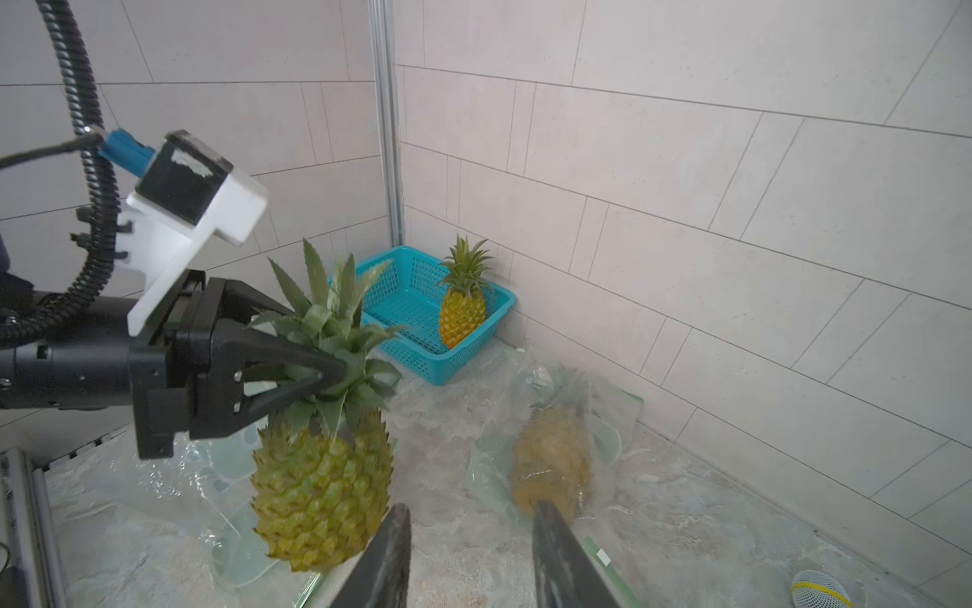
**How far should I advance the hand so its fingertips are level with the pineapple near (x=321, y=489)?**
About 4.4 in.

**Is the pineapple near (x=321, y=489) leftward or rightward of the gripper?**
Left.

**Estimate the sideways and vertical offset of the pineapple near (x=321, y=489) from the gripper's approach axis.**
Left 4.4 in, down 5.1 in.

